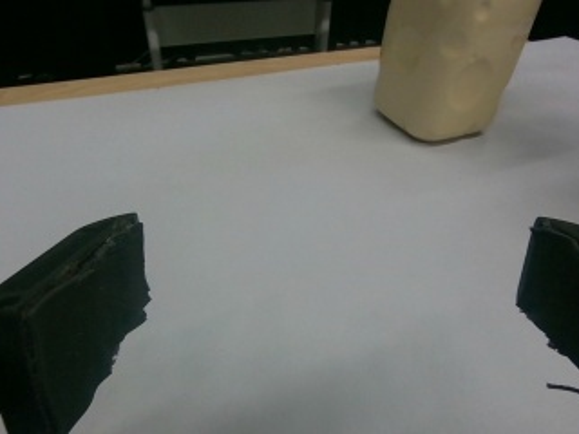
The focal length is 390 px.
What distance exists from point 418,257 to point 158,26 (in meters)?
1.625

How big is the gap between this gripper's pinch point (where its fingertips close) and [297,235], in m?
0.110

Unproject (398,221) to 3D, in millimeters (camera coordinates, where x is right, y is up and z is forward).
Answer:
(66, -3, 236)

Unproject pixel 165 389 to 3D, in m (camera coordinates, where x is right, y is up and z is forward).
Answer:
(-0.048, -0.067, 0.152)

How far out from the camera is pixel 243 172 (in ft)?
0.872

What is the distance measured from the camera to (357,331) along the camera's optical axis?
0.176 m

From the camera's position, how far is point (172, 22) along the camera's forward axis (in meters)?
1.537

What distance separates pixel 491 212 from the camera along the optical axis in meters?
0.248

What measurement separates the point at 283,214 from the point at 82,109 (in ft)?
0.692

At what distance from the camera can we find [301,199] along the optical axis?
0.247 m

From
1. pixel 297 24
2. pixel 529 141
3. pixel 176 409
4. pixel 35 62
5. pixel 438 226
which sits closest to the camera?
pixel 176 409

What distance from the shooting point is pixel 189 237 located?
0.216m

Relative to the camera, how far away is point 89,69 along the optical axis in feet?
5.011

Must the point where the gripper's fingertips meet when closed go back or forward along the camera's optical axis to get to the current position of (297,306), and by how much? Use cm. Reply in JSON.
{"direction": "forward", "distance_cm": 7.3}

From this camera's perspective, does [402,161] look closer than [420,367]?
No

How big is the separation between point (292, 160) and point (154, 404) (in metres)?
0.181

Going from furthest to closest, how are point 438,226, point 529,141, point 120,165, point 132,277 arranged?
point 529,141, point 120,165, point 438,226, point 132,277

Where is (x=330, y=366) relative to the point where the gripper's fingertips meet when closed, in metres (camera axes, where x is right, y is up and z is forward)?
(0.005, -0.056, 0.050)

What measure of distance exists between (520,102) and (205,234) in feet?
1.129

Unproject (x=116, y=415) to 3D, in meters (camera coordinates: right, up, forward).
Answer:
(-0.064, -0.073, 0.144)

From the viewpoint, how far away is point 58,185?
9.66 inches

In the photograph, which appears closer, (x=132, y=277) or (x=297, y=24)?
(x=132, y=277)

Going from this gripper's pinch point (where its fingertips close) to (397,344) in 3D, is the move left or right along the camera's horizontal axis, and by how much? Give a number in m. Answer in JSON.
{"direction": "right", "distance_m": 0.036}

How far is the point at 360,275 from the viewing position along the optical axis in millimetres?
201

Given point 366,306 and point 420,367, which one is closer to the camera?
point 420,367

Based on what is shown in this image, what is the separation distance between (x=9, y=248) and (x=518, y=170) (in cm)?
32.9

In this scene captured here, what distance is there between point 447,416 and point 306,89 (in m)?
0.309
